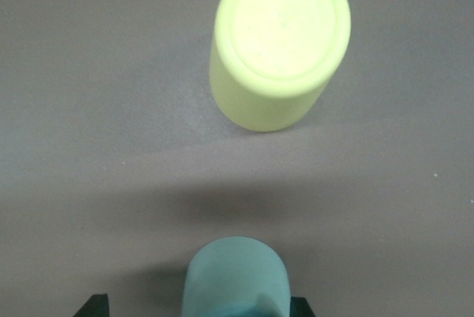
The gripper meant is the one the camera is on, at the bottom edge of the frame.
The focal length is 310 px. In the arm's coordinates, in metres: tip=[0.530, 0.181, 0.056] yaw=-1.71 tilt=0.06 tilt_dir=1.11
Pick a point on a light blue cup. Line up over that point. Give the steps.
Light blue cup: at (237, 295)
Spot straight below the gripper: (202, 303)
Error right in the picture ≈ 0.019 m
Error up in the picture ≈ 0.011 m
Picture right, in the arm's axes = (cos(yaw), sin(yaw)) = (cos(-1.71), sin(-1.71)) = (-0.139, -0.990)
Picture up, in the arm's axes = (-sin(yaw), cos(yaw)) = (0.990, -0.139)
Move = error right × picture right + error up × picture up = 0.019 × (-0.139, -0.990) + 0.011 × (0.990, -0.139) = (0.008, -0.020) m
Target = tip + move = (0.530, 0.181) + (0.008, -0.020) = (0.538, 0.161) m
Distance to move = √(0.008² + (-0.020)²) = 0.022 m
Lined up before moving (within 0.02 m)? 0.022 ≥ 0.02, so no
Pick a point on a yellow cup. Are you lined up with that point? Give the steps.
Yellow cup: at (279, 49)
Spot straight below the gripper: (202, 303)
Error right in the picture ≈ 0.037 m
Error up in the picture ≈ 0.121 m
Picture right, in the arm's axes = (cos(yaw), sin(yaw)) = (cos(-1.71), sin(-1.71)) = (-0.139, -0.990)
Picture up, in the arm's axes = (-sin(yaw), cos(yaw)) = (0.990, -0.139)
Move = error right × picture right + error up × picture up = 0.037 × (-0.139, -0.990) + 0.121 × (0.990, -0.139) = (0.115, -0.053) m
Target = tip + move = (0.530, 0.181) + (0.115, -0.053) = (0.645, 0.128) m
Distance to move = √(0.115² + (-0.053)²) = 0.127 m
Lined up (within 0.02 m)? 0.127 ≥ 0.02, so no
